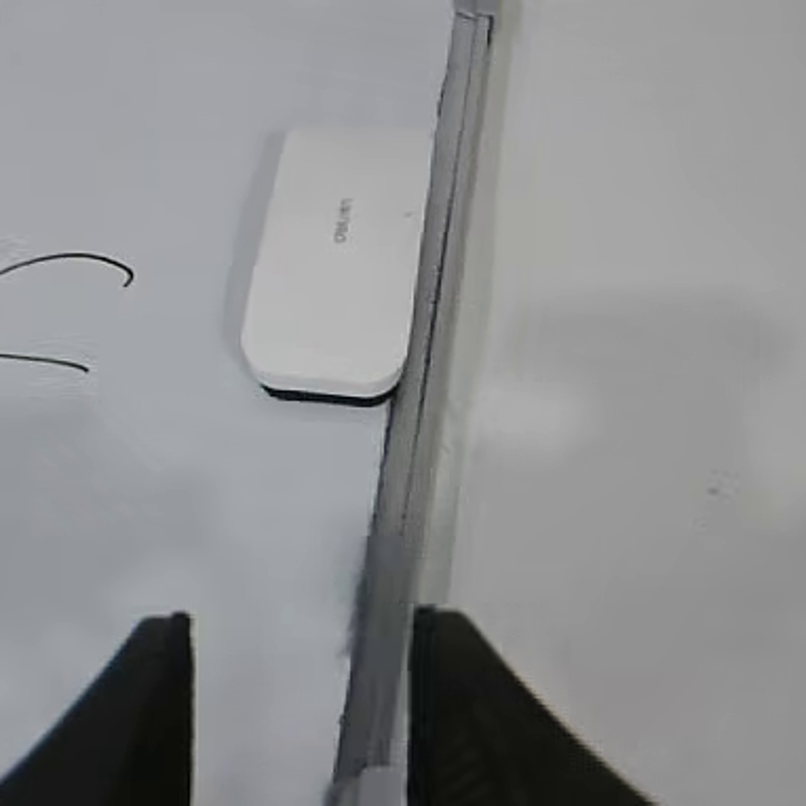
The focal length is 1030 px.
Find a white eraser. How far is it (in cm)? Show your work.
Location: (334, 271)
Edge pixels: (260, 252), (415, 271)
Apparent span = sqrt((415 - 260)^2 + (271 - 252)^2) = 156 px
True span: about 6.0 cm
Depth = focal length * true span / apparent span = 1030 * 6.0 / 156 = 39.6 cm
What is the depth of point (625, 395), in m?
0.405
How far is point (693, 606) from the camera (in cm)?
36.4
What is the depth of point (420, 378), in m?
0.401
